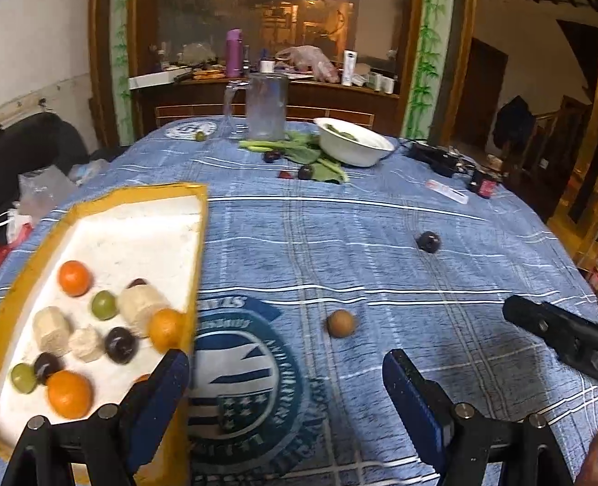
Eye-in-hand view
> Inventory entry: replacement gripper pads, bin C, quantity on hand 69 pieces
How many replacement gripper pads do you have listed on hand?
69 pieces
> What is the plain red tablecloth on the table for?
The tablecloth is blue with a pattern, not plain red.
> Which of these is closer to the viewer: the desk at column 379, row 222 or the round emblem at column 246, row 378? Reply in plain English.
Going with the round emblem.
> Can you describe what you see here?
A cloth-covered table holds a shallow yellow-rimmed box of small round items, a few loose round pieces, leafy greens, a white bowl and a clear jug, with a cluttered counter behind it and dark gripper parts in front.
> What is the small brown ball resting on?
The cloth-covered table.
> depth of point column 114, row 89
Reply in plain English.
It's about 112.2 cm away.
